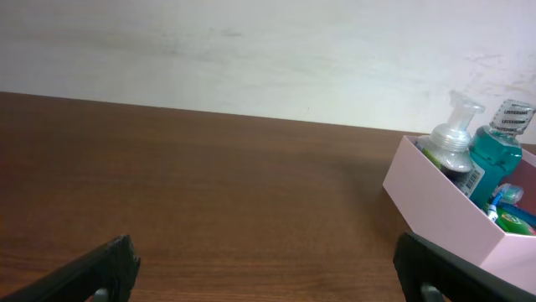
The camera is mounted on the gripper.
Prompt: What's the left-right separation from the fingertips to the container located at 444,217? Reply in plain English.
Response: 0.20 m to the right to line up with the container located at 444,217.

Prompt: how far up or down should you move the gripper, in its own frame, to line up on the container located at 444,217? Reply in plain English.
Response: The up/down offset of the container located at 444,217 from the tool axis, in the gripper's frame, is 0.13 m down.

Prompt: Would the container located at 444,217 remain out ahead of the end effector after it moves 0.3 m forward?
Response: No.

